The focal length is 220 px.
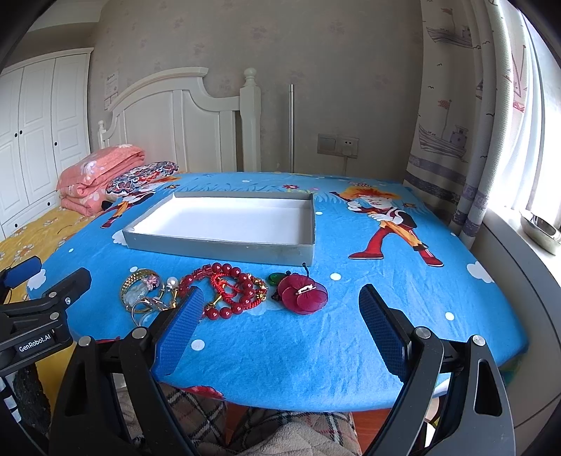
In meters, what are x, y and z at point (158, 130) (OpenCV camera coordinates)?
(-0.737, -0.603, 1.034)

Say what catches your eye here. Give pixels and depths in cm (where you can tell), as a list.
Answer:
- metal bowl [542,228]
- red bead bracelet [231,286]
- dark red flower brooch [303,295]: 19.4 cm
- plaid cloth [328,422]
- pale pendant [134,297]: 19.2 cm
- grey shallow box [217,250]: 26.0 cm

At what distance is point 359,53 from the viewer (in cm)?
61.8

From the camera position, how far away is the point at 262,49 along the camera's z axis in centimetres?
72.1

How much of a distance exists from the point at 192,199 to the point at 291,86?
62.2 cm

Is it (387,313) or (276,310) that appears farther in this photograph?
(276,310)

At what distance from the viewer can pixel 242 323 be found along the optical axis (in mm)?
189

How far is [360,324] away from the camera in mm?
183

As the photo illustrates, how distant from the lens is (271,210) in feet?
1.28

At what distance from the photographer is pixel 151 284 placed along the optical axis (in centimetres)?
21.2

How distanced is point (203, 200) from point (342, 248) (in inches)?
11.03

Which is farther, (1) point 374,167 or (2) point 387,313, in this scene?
(1) point 374,167

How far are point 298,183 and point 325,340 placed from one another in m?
0.43

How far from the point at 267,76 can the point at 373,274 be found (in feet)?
3.08

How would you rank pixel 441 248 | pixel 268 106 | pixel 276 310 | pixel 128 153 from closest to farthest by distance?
pixel 276 310, pixel 441 248, pixel 268 106, pixel 128 153

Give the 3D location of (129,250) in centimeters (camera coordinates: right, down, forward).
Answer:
(-24.3, 3.0, 28.2)

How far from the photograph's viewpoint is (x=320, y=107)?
0.79 meters

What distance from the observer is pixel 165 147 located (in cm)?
106.8
